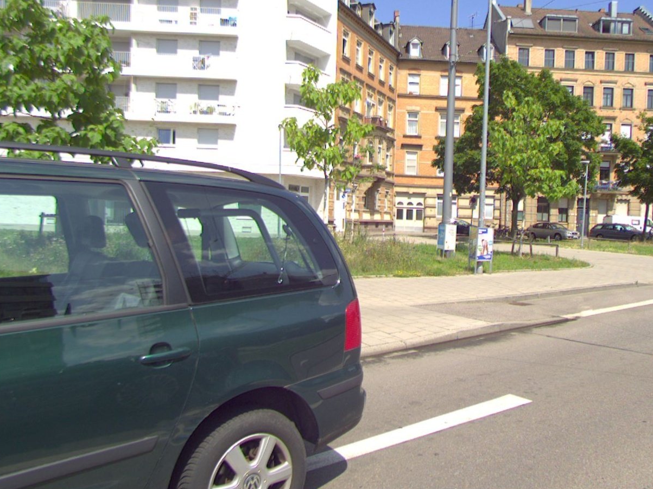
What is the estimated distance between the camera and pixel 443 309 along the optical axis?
9.13 m

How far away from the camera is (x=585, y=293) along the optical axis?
12435 mm

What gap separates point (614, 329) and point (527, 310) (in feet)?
5.85

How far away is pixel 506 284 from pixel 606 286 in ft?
9.82

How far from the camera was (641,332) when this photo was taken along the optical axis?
782 cm

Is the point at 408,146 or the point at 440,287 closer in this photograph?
the point at 440,287

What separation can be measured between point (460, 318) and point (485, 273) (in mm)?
6703

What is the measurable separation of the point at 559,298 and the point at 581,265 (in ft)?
24.9

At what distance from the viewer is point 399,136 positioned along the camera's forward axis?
50059 millimetres

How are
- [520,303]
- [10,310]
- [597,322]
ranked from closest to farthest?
[10,310]
[597,322]
[520,303]

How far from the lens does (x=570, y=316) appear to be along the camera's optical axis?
9232 millimetres

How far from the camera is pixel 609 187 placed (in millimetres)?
48867

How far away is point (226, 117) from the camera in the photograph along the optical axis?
114ft

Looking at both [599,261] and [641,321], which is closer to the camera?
[641,321]

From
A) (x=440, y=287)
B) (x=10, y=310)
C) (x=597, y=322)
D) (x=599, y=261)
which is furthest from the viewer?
(x=599, y=261)

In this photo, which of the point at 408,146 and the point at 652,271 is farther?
the point at 408,146

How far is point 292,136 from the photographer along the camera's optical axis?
14820mm

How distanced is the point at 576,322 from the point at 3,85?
11734 mm

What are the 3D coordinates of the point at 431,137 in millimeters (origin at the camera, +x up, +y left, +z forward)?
(9687, -9978, 49987)

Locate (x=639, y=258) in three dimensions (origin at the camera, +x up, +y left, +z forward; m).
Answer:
(-0.59, -13.27, 22.03)

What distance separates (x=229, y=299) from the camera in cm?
404

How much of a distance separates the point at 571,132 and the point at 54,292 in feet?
107

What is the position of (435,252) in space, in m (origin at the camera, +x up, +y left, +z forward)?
(-0.29, -4.22, 20.50)
